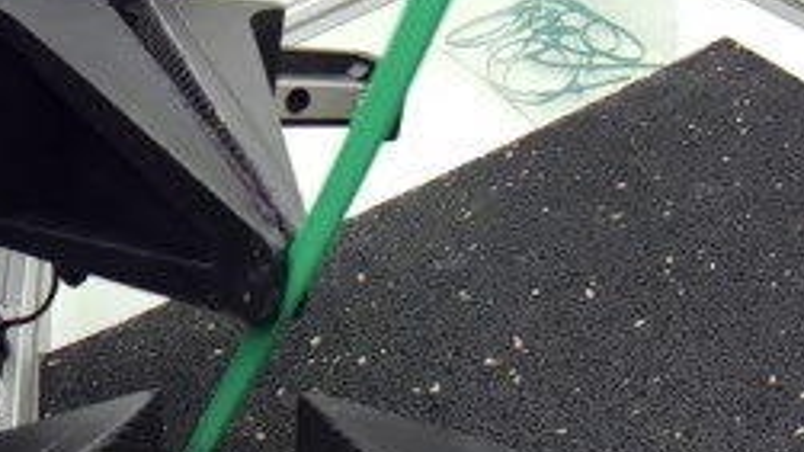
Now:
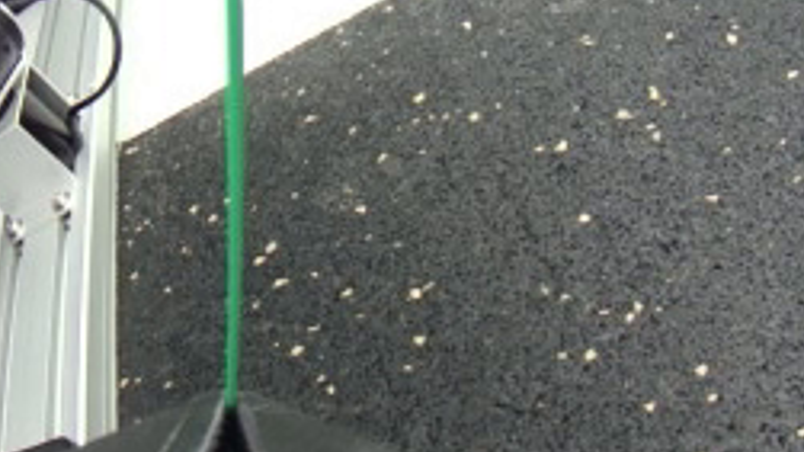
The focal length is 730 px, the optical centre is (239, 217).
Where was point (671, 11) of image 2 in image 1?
[539, 268]
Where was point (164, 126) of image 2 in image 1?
[85, 343]
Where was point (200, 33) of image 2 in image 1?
hidden
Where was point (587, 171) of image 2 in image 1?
[456, 409]
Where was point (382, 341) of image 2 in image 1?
out of view
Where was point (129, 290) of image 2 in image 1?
out of view
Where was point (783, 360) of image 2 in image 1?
out of view
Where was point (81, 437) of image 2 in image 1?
out of view
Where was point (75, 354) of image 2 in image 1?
out of view
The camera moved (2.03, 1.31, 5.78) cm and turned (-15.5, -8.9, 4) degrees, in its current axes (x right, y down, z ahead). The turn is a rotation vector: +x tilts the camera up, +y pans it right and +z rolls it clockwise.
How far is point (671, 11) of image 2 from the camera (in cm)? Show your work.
In image 1: (539, 268)
Lens distortion: too large to triangulate
Depth ≈ 29.7 cm
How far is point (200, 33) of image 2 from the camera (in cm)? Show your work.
In image 1: hidden, so can't triangulate
Depth ≈ 53.5 cm
